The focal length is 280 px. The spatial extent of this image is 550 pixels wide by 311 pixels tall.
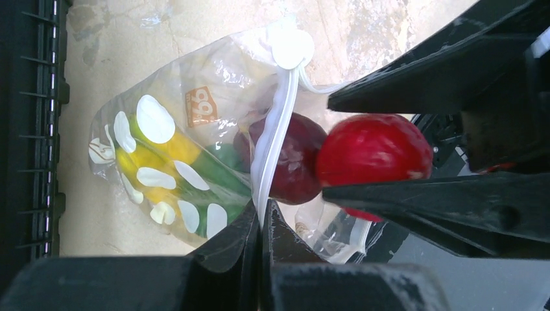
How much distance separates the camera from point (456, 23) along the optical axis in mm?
117

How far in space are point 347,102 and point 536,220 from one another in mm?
96

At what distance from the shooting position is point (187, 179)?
188mm

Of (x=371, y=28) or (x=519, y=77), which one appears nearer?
(x=519, y=77)

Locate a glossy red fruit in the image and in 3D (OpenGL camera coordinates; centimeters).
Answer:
(373, 159), at (5.0, -0.2, -14.6)

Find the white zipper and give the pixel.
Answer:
[274, 136]

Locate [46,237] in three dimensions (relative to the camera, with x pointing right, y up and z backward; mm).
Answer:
(-180, -63, -214)

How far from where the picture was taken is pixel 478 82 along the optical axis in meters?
0.133

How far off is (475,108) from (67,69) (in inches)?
14.81

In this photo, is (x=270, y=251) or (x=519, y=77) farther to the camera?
(x=519, y=77)

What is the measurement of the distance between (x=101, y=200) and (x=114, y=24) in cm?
20.1

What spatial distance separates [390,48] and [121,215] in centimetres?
44.5

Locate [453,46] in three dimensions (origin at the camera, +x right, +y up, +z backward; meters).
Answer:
(0.073, 0.046, -0.116)

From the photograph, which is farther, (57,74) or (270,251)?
(57,74)

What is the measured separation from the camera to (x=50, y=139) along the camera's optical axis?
0.212 m

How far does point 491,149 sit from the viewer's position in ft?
0.445

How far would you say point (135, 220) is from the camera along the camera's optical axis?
1.088ft

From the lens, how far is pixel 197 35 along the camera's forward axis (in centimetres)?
34.4

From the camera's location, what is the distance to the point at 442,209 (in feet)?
0.329
